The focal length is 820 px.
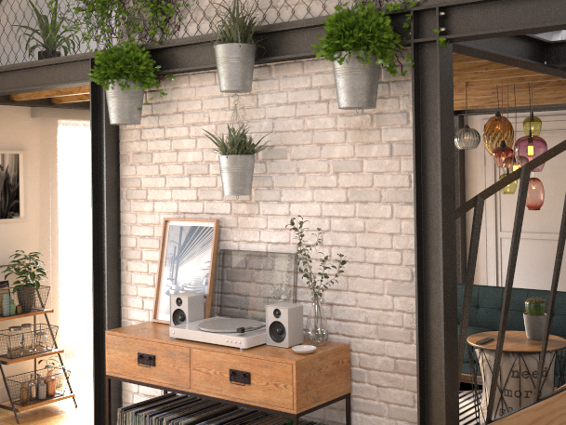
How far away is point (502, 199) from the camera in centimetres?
845

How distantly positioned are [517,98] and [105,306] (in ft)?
12.9

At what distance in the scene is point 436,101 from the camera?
3.60 meters

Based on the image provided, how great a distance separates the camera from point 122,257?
5.00 meters

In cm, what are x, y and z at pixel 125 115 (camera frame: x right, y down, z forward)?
(-88, -54, 459)

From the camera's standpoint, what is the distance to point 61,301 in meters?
7.02

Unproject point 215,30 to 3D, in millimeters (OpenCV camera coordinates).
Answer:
(-368, -989, 4427)

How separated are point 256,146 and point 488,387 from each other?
244cm

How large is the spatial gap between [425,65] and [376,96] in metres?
0.25

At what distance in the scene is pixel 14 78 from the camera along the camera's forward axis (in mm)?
5544

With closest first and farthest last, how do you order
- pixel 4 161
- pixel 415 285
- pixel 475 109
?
pixel 415 285, pixel 4 161, pixel 475 109

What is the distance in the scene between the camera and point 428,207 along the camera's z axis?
3.65 metres

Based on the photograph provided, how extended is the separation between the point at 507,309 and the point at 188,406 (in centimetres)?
175

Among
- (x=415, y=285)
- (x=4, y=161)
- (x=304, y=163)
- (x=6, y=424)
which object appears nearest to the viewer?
(x=415, y=285)

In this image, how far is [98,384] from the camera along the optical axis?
5.09 meters

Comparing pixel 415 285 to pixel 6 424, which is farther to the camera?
pixel 6 424

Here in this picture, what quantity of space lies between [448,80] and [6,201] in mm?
4261

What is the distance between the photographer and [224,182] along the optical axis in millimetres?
4124

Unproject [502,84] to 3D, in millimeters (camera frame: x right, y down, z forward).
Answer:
(1542, -901, 5711)

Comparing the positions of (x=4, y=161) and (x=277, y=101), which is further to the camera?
(x=4, y=161)

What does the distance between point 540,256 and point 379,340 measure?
483 centimetres

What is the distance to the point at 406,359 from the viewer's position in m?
3.81

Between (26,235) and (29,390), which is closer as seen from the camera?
(29,390)
